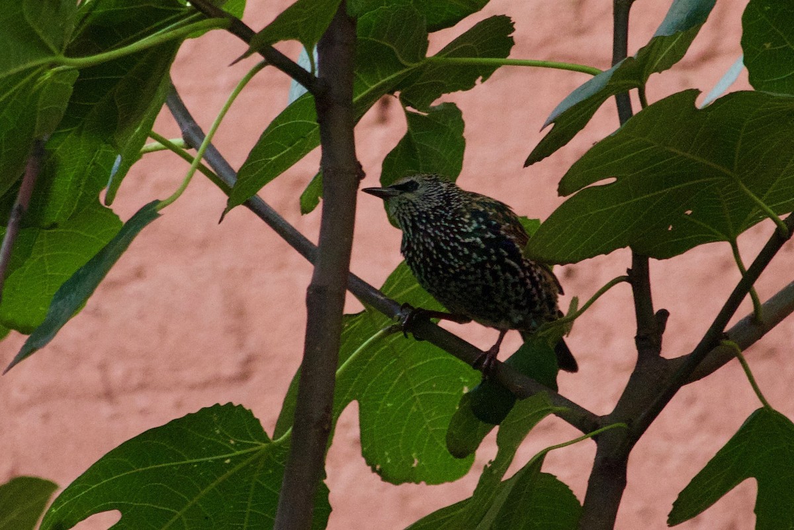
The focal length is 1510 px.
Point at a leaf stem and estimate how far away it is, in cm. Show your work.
Location: (513, 63)
Opposite edges: (426, 59), (599, 70)
Size in pixels = √((599 - 426)² + (70 - 59)²) = 173 px
True size ≈ 11.4 cm
Distance from the camera = focal length · true size / size in pixels = 1510 · 11.4 / 173 = 99.5 cm
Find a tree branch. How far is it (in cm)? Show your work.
Location: (369, 291)
Opposite edges: (166, 103), (591, 430)
Size in pixels = √((591 - 166)² + (430 - 103)²) = 536 px
True size ≈ 37.2 cm
Distance from the camera = focal length · true size / size in pixels = 1510 · 37.2 / 536 = 104.8 cm
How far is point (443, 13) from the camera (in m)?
1.06
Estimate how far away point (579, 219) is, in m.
0.88
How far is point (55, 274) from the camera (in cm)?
111.0
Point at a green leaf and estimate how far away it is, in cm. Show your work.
Location: (397, 393)
Opposite edges: (384, 285), (418, 481)
Size in pixels = √((418 - 384)² + (481 - 285)²) = 199 px
True size ≈ 15.8 cm
Distance from the camera = focal length · true size / size in pixels = 1510 · 15.8 / 199 = 119.9 cm
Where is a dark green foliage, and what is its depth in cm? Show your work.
Location: (85, 282)
Opposite edges: (7, 370), (156, 201)
Size in pixels = √((156 - 7)² + (370 - 201)²) = 225 px
True size ≈ 12.8 cm
Distance from the camera = focal length · true size / size in pixels = 1510 · 12.8 / 225 = 85.9 cm
